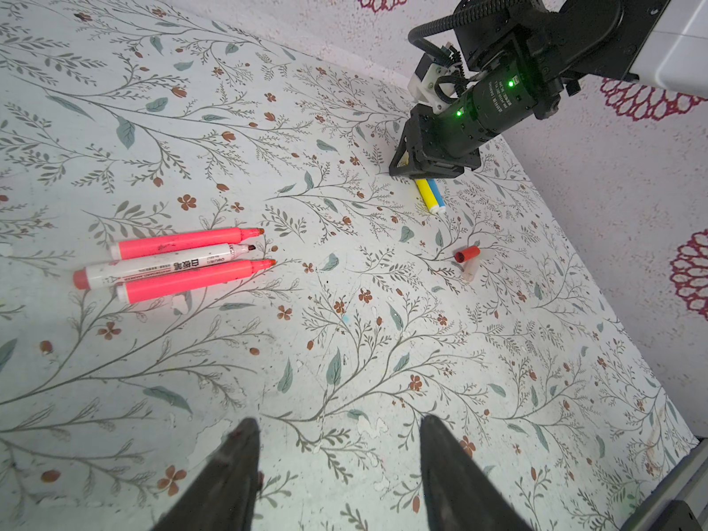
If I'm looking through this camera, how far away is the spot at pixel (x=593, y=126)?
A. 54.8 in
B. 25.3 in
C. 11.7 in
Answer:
B. 25.3 in
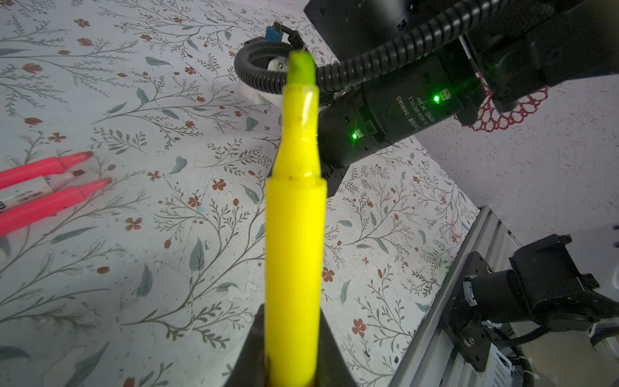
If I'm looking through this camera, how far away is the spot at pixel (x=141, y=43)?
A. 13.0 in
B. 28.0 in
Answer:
A. 13.0 in
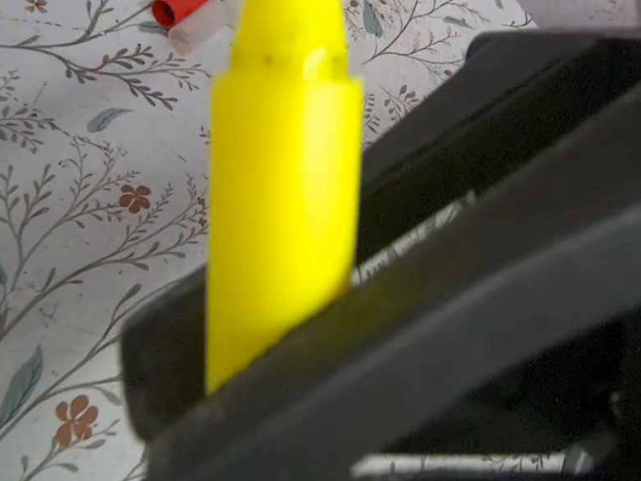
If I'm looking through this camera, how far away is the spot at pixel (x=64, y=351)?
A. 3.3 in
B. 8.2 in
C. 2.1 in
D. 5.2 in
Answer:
B. 8.2 in
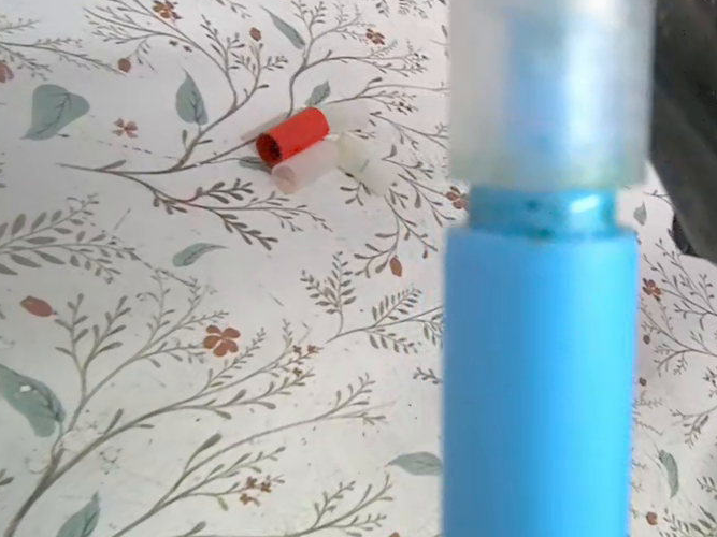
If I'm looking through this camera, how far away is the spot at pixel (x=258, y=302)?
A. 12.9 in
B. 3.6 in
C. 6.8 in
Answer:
A. 12.9 in
